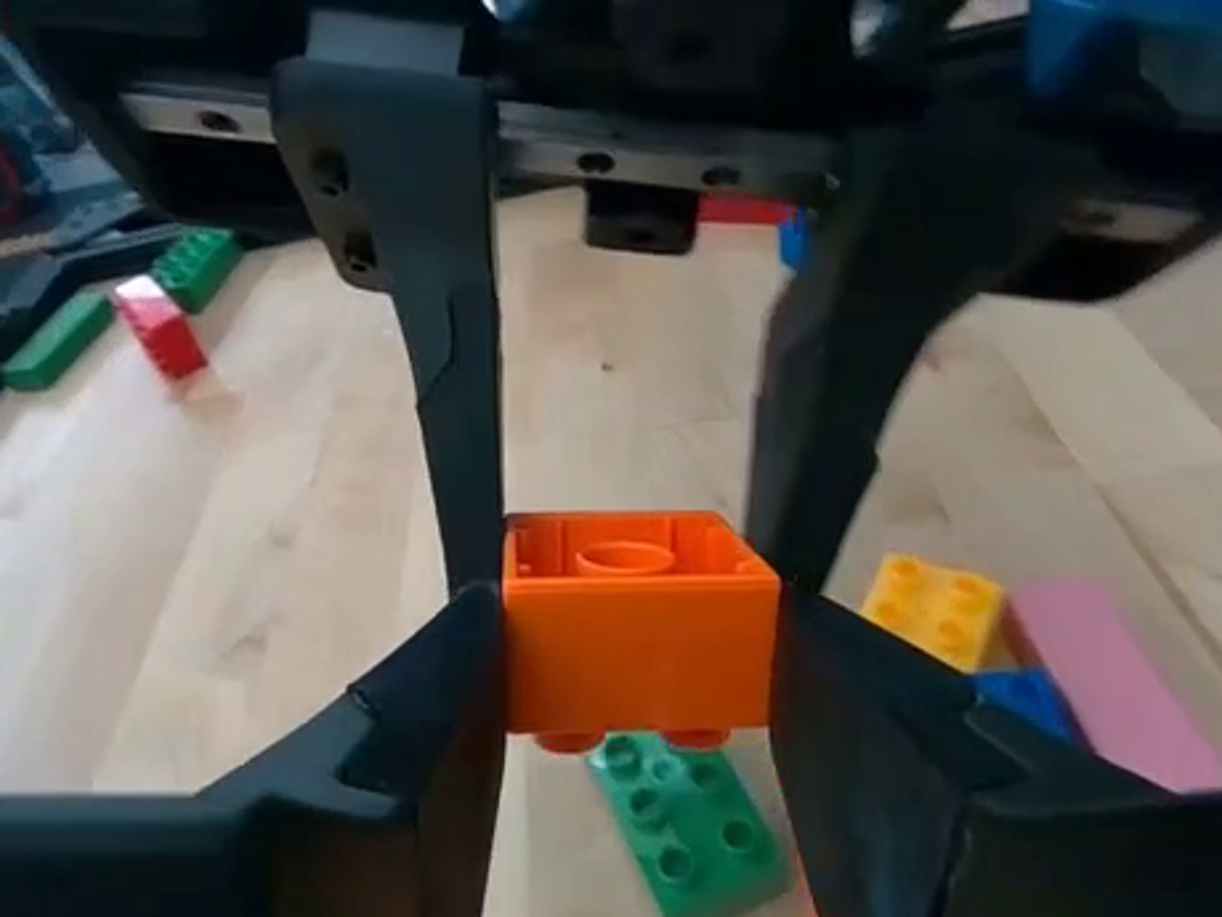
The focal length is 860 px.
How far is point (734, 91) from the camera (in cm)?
12.6
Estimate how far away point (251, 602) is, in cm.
31.7
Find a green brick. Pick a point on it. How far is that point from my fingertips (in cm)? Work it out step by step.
Where the fingertips would meet: pixel (628, 637), depth ~ 11.0 cm
Green brick: pixel (684, 825), depth ~ 20.5 cm
Forward = object depth - fingertip depth = 20.5 - 11.0 = 9.5 cm
Right of the fingertips ~ 2.2 cm
Down from the fingertips ~ 6.2 cm
Total distance = sqrt(forward**2 + right**2 + down**2) = sqrt(9.5**2 + 2.2**2 + 6.2**2) = 11.6 cm
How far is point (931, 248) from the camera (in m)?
0.116
